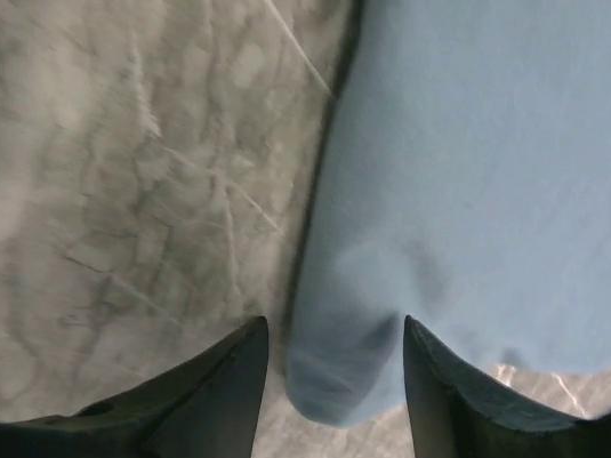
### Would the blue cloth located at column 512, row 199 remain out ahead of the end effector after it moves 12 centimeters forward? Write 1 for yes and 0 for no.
0

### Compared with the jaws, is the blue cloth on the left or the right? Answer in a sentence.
The answer is right.

